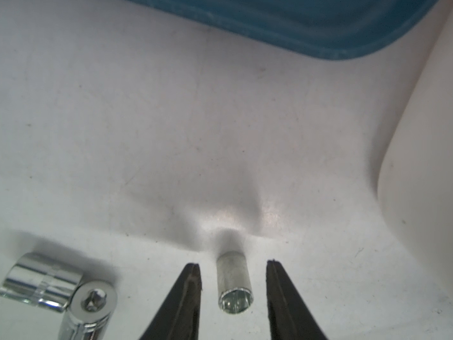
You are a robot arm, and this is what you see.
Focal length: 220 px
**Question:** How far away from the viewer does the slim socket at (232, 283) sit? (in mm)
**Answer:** around 96 mm

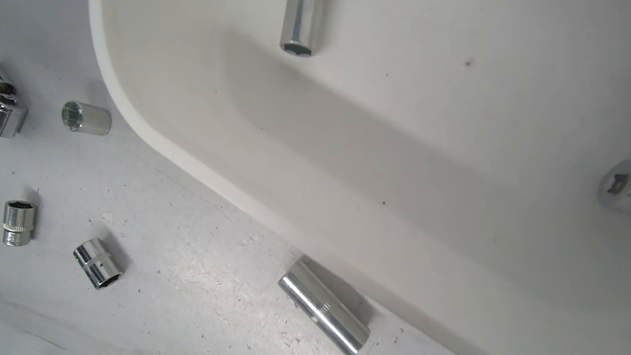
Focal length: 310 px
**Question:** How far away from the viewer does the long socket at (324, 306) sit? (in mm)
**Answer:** around 157 mm

